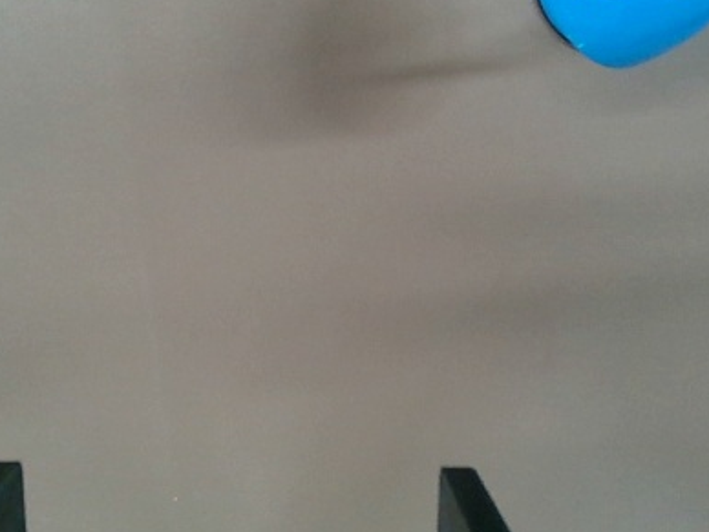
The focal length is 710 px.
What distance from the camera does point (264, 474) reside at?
2.146 feet

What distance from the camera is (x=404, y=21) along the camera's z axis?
21.71 inches

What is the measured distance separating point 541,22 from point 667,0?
25.3cm

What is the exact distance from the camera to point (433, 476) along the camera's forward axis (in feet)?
2.215

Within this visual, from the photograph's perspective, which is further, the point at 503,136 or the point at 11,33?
the point at 503,136

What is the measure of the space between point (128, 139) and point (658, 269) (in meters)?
0.464

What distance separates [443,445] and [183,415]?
237 millimetres

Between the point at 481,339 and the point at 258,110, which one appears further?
the point at 481,339

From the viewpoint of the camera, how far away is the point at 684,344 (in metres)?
0.664

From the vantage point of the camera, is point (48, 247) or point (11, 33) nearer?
point (11, 33)

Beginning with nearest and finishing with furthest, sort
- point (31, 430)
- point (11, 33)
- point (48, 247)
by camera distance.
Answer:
point (11, 33)
point (48, 247)
point (31, 430)

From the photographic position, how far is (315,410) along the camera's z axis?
2.101 feet

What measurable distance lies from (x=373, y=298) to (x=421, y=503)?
0.687 feet

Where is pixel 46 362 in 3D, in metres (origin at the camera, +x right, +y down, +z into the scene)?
(-0.268, 0.085, 0.597)

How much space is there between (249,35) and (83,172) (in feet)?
0.571

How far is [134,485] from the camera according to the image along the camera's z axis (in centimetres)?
64.2

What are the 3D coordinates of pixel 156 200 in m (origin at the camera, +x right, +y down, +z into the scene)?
(-0.163, -0.054, 0.568)

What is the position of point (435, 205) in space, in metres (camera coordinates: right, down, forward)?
(0.066, -0.051, 0.599)

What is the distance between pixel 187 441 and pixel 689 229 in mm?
476

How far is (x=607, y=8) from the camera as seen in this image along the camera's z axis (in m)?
0.335

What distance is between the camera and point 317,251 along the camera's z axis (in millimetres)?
597

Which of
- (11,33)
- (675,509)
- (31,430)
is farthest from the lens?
(675,509)

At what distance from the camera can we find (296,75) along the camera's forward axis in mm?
553
